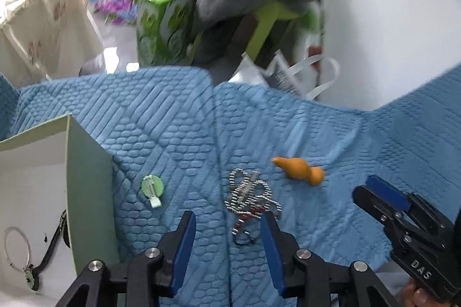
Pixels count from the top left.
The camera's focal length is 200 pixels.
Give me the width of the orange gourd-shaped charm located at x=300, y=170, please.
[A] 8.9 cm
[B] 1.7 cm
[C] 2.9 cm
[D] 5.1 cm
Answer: C
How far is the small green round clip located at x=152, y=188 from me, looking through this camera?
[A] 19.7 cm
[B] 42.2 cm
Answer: A
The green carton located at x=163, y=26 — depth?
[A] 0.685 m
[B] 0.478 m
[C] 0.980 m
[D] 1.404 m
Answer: B
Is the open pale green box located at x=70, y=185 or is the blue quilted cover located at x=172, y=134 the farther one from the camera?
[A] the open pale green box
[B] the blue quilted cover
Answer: B
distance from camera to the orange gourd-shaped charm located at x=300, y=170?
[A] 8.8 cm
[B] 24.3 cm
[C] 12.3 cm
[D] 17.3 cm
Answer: B
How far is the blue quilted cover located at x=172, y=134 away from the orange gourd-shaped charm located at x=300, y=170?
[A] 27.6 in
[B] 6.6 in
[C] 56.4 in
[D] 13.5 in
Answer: B
